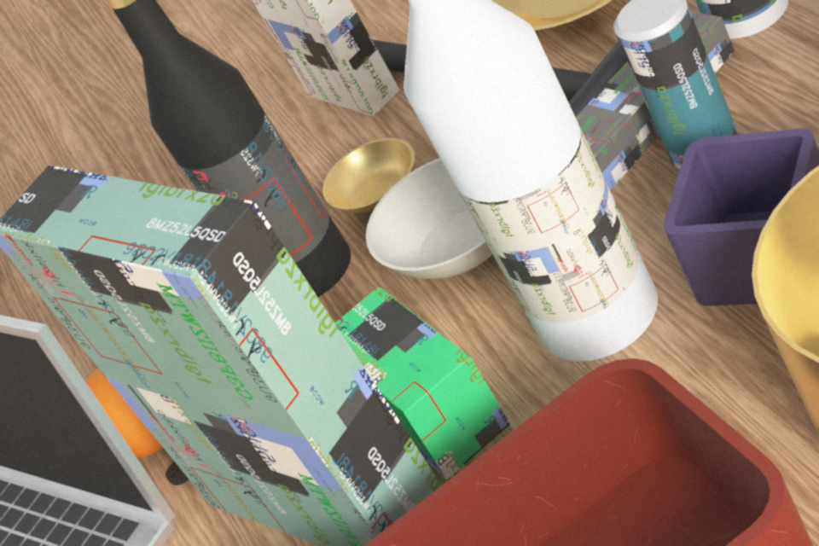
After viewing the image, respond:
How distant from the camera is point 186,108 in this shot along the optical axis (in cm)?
119.3

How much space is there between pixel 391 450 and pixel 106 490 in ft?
0.891

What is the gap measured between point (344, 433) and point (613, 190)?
0.350 metres

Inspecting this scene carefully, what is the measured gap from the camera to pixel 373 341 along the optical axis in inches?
44.57

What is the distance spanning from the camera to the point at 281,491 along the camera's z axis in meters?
1.082

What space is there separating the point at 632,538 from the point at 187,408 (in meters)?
0.291

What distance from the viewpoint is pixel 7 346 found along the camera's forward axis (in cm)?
112.2

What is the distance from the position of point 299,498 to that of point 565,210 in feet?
0.822

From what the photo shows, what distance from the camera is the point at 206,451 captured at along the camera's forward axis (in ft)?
3.625

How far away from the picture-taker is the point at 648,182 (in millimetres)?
1240

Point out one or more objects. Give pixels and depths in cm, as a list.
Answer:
- bowl (426, 227): 130.3 cm
- box (219, 351): 95.4 cm

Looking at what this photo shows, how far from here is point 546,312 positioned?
3.650 feet

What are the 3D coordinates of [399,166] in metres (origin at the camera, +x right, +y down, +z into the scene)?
(-0.008, -0.088, 1.376)

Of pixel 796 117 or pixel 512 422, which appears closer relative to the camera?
pixel 512 422

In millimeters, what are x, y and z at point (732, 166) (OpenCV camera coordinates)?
(220, -73, 1139)

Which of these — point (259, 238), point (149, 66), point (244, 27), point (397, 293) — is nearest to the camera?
point (259, 238)

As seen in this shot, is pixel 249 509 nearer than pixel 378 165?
Yes

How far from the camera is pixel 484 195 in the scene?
104.4 centimetres
